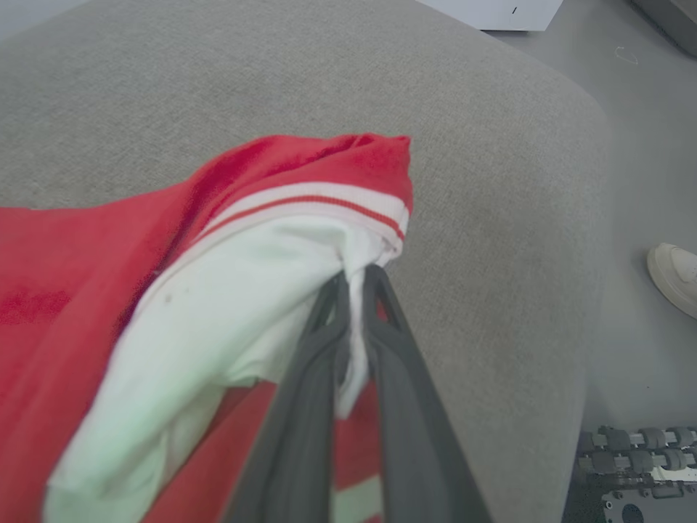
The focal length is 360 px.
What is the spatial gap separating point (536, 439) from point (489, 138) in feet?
0.69

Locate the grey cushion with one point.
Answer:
(476, 146)

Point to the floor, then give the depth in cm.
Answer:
[672, 146], 76.9 cm

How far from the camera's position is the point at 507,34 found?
3.100ft

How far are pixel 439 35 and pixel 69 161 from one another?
0.33m

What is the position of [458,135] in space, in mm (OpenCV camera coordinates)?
(84, -97, 264)

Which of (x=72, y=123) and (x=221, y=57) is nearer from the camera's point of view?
(x=72, y=123)

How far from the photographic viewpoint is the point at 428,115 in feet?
0.88

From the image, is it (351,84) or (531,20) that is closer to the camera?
(351,84)

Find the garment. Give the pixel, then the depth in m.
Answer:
(19,290), 0.158 m

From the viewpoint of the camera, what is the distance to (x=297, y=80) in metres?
0.27

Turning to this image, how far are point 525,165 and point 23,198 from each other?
1.050 feet

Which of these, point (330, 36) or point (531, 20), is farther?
point (531, 20)

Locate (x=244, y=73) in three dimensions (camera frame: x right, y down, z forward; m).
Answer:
(-0.078, -0.140, 0.263)

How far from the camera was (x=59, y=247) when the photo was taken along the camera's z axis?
0.17m

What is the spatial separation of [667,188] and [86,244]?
3.222ft

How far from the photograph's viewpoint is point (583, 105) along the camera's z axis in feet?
1.06

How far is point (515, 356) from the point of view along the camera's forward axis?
193 mm

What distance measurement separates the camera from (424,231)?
0.704 feet

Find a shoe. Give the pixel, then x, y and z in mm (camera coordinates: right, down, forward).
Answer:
[694, 298], at (575, 62, 537)

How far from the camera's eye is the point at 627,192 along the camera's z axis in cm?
68.6
